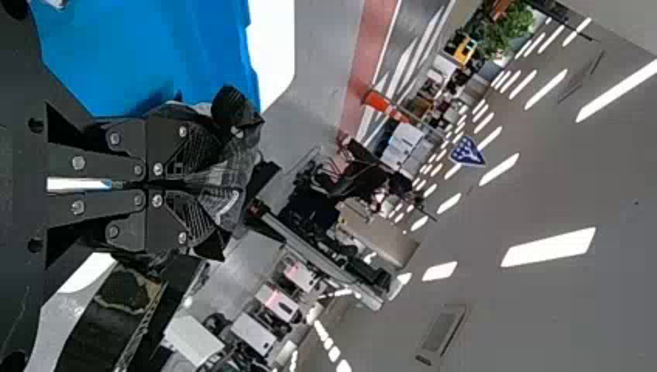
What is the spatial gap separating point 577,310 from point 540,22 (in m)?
9.69

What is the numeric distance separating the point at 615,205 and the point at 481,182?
10.649ft

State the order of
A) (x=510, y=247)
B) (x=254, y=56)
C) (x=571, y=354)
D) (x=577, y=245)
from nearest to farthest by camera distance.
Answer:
1. (x=254, y=56)
2. (x=571, y=354)
3. (x=577, y=245)
4. (x=510, y=247)

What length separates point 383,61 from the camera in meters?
4.59

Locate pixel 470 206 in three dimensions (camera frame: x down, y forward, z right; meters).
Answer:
(0.383, 5.772, 2.439)

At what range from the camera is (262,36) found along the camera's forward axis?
0.57 metres

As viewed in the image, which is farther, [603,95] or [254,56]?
[603,95]

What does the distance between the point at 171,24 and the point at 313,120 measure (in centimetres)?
340.4

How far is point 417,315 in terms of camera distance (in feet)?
15.78

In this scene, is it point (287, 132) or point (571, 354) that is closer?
point (571, 354)

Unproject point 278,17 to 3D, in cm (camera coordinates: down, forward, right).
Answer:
(-28.5, 56.9, -8.7)

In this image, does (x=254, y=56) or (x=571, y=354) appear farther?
(x=571, y=354)

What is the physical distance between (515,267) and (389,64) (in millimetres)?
3231

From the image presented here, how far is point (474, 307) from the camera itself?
367.9 cm

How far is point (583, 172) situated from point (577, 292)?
1.55 meters

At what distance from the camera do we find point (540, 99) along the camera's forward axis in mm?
6028

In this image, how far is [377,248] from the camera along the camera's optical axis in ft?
23.36

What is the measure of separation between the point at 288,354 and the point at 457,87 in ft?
27.81

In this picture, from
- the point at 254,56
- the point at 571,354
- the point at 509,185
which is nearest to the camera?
the point at 254,56

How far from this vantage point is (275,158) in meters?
3.47

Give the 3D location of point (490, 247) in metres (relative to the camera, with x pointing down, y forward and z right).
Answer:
(0.794, 4.235, 2.048)

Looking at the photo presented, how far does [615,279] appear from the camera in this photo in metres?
2.32

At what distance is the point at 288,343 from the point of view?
7.61m
